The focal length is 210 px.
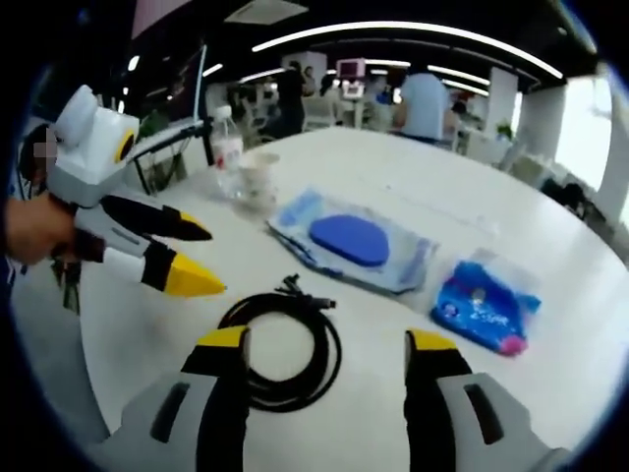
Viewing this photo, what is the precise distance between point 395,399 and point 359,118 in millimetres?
3886

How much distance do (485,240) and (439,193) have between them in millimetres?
158

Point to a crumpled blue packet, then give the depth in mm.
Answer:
(486, 305), 169 mm

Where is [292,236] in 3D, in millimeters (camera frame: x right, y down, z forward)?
(-41, -4, 266)

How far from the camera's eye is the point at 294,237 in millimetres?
265

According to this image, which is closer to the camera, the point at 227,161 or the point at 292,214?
the point at 292,214

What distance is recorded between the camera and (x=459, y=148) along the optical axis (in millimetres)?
2354

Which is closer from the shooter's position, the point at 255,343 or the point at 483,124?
the point at 255,343

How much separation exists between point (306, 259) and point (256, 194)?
0.470 ft

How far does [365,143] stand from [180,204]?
2.076ft

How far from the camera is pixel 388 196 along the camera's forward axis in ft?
1.223

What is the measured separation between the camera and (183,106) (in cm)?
45.2

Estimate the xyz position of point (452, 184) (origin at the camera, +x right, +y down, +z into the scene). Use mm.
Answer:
(319, -137, 435)

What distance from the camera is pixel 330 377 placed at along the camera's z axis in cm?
14.0

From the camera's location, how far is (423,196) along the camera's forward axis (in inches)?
14.83

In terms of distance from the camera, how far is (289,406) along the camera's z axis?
11.9 cm

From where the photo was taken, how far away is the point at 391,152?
1.979ft

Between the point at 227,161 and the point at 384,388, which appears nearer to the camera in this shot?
the point at 384,388

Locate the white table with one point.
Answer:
(590, 324)
